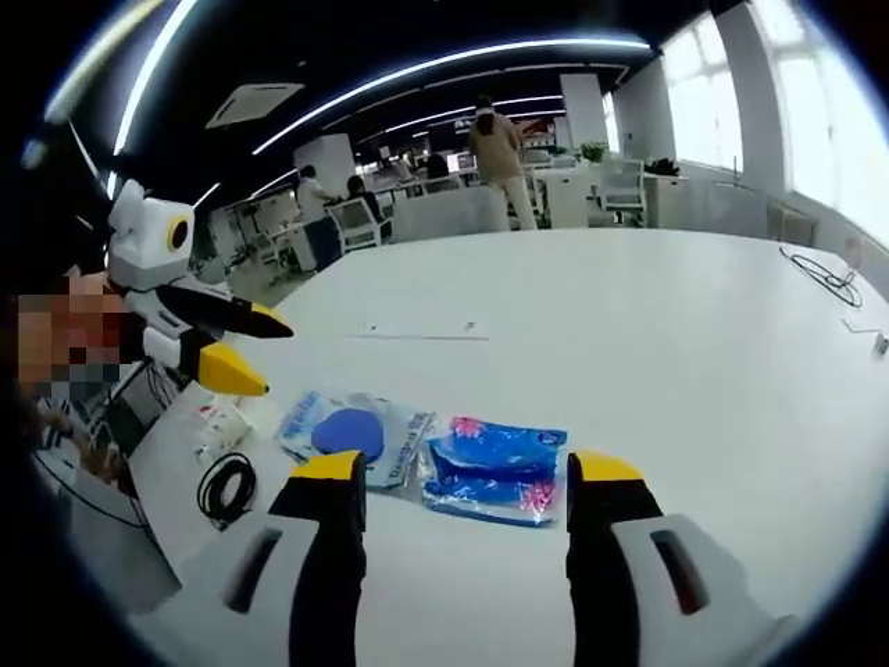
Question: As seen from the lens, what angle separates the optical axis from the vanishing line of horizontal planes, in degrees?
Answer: 32

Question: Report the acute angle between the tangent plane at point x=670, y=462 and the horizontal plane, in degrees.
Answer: 0

